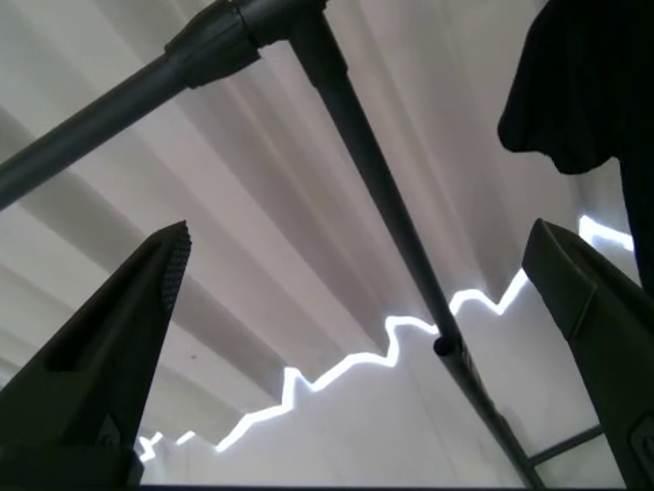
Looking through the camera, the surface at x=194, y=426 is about 135.1 cm away.
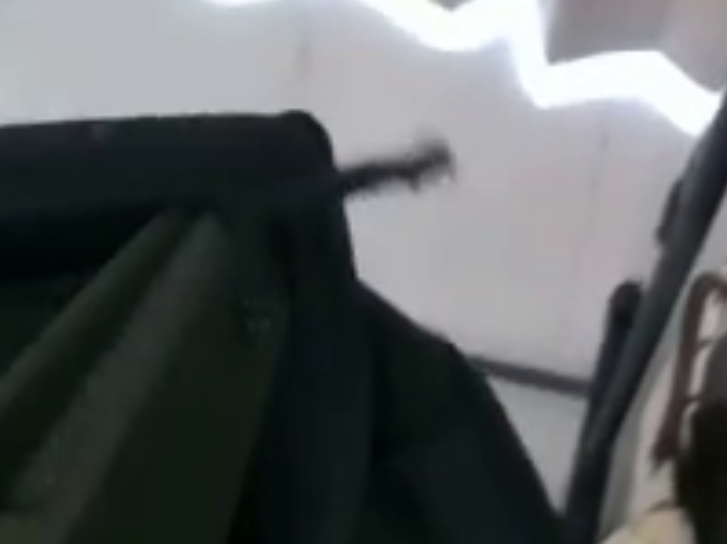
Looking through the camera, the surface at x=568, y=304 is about 121.4 cm away.
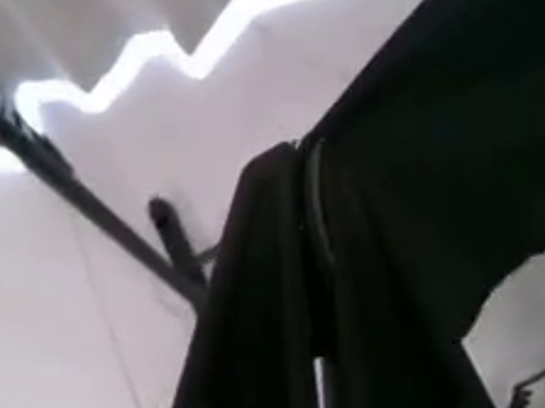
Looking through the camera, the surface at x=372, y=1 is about 128.1 cm away.
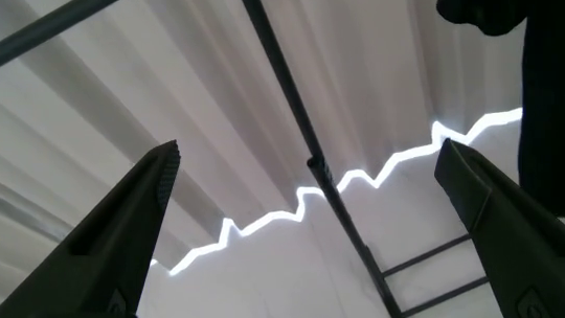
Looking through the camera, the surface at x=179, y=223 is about 133.0 cm away.
